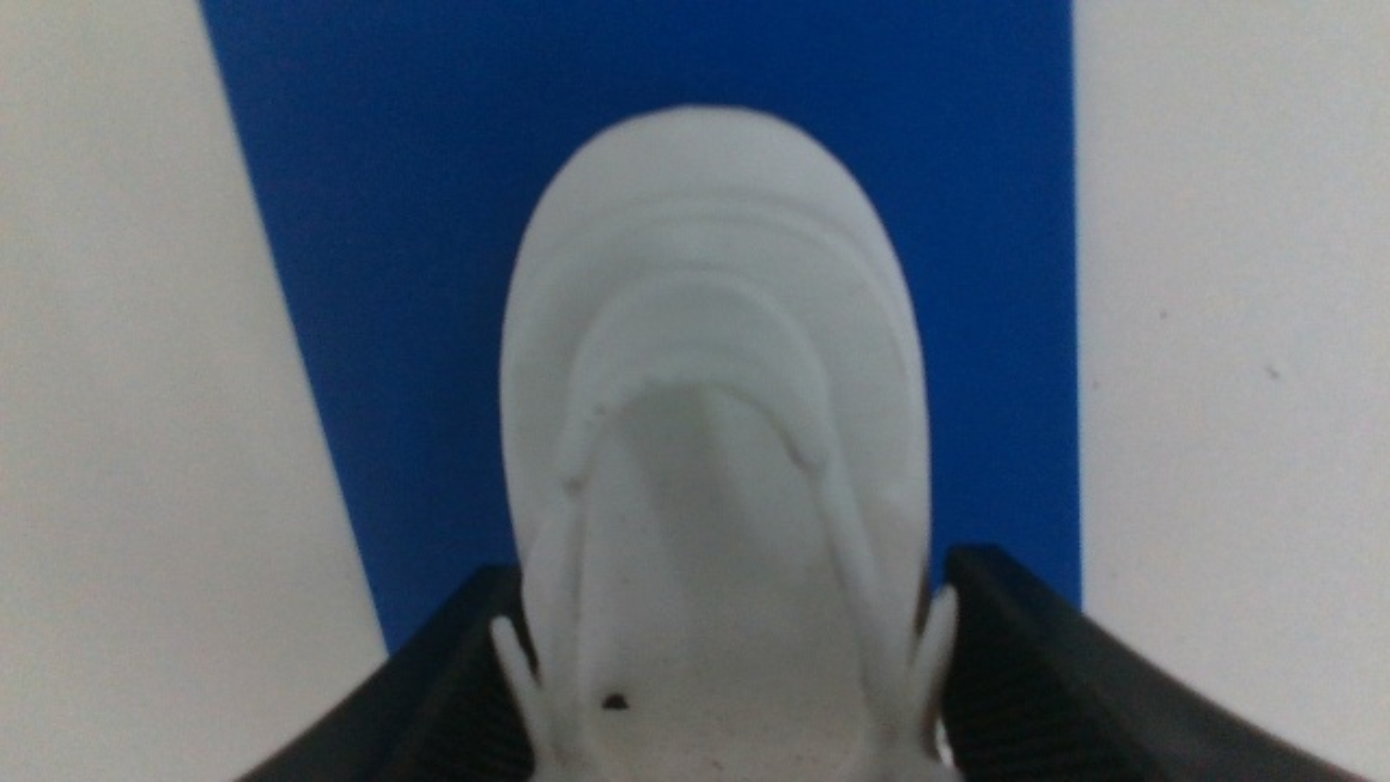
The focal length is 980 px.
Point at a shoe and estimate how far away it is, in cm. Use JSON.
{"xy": [717, 398], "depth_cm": 11.3}
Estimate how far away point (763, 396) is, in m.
0.12
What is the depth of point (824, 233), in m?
0.13
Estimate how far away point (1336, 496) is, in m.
0.14
